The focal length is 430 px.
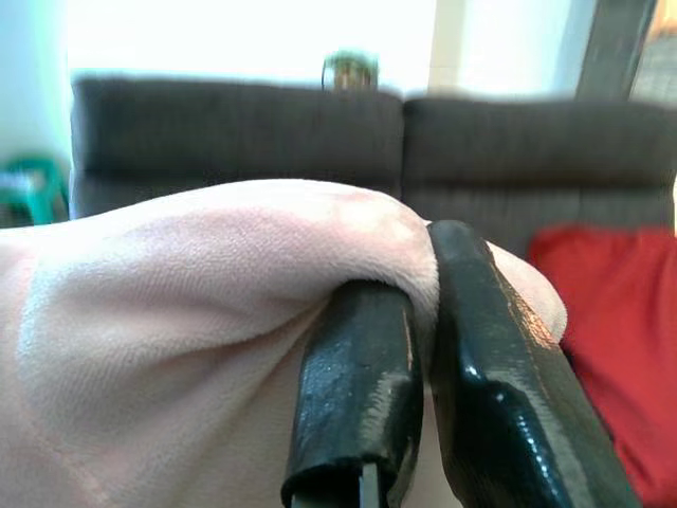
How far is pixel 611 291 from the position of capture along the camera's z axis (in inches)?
32.59

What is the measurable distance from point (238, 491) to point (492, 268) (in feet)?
0.22

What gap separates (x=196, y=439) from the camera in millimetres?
82

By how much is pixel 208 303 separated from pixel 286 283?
0.01 metres

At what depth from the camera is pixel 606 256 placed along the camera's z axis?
34.95 inches

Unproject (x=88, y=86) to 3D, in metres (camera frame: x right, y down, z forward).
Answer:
(-0.499, -0.319, 0.852)

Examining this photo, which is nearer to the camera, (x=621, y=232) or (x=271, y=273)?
(x=271, y=273)

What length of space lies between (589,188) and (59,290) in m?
1.09

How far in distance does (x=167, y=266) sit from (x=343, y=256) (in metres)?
0.03

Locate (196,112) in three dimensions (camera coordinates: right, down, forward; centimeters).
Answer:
(-28.5, -26.7, 85.4)

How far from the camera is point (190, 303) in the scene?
74 millimetres

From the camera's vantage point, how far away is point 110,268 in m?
0.08

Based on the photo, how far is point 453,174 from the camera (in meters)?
0.93

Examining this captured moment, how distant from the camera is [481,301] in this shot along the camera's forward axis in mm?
63

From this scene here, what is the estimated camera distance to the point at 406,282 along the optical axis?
6.7cm

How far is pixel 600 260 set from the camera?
880 mm

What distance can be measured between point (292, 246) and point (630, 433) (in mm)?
717

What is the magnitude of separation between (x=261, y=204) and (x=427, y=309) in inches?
1.31

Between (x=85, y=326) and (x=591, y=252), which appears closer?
(x=85, y=326)

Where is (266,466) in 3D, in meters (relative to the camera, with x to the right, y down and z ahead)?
(-0.015, 0.044, 0.087)
